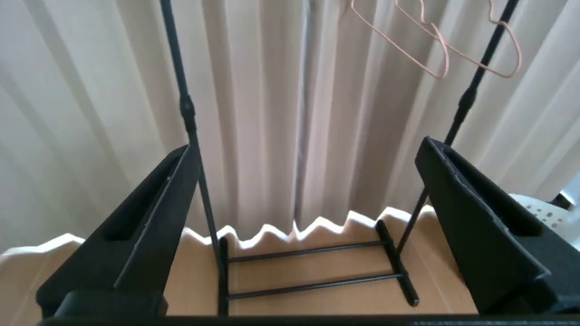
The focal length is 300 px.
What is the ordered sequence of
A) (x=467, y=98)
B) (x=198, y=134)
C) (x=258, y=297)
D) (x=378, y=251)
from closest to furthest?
(x=467, y=98) < (x=198, y=134) < (x=258, y=297) < (x=378, y=251)

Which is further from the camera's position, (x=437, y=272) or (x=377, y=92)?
(x=437, y=272)

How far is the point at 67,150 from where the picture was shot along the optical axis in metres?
0.989

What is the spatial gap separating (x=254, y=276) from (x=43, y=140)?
919mm

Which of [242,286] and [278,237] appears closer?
[242,286]

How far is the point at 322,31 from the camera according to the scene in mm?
803

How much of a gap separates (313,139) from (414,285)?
788mm

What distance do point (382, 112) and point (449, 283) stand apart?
80.6 cm

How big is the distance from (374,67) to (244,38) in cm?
41.0

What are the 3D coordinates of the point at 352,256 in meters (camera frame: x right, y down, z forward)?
(0.303, 0.431, 1.356)

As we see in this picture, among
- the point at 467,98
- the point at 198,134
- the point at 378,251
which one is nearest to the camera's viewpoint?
the point at 467,98

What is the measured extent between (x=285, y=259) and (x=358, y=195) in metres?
0.456

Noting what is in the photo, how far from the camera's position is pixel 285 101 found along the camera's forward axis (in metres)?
0.955

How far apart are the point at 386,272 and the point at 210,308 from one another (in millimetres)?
762

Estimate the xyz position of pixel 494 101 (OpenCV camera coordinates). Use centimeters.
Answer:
(77.0, -22.8, 108.5)

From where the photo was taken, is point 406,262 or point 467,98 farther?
point 406,262

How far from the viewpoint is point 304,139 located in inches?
41.17

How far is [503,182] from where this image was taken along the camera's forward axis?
1458 mm

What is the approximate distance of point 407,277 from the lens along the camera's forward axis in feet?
4.095

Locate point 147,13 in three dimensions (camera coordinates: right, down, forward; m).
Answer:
(-0.345, -0.371, 0.723)

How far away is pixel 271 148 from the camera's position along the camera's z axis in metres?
1.107

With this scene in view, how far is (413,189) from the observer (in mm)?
1397

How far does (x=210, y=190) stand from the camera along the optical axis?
119.5 centimetres
